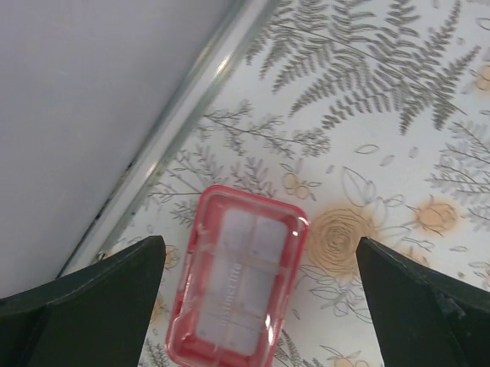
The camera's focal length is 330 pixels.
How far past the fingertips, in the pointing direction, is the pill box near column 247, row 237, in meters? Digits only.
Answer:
0.039
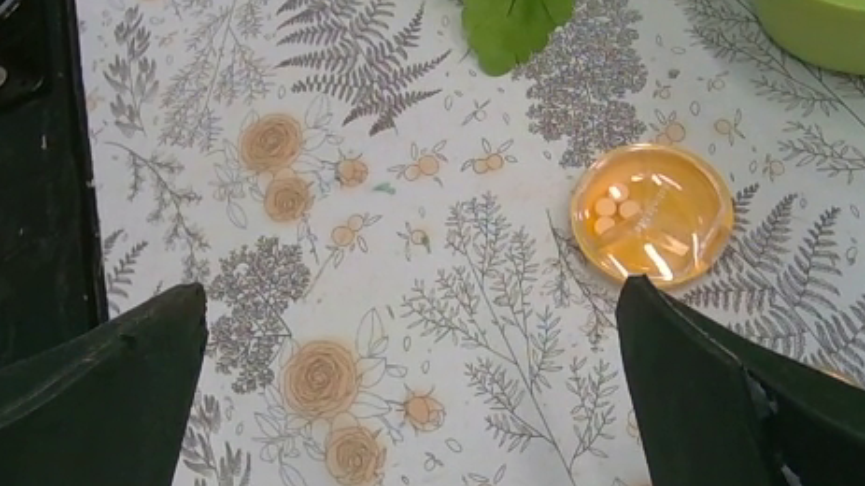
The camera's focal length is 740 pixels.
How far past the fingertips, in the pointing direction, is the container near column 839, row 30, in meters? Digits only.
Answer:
0.193
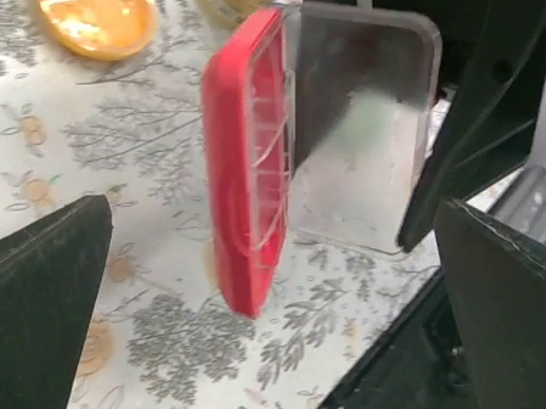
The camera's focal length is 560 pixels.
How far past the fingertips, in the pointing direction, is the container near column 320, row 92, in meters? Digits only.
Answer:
0.083
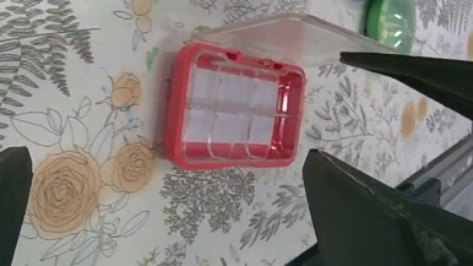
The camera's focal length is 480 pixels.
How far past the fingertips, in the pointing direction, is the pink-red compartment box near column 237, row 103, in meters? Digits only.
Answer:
0.103
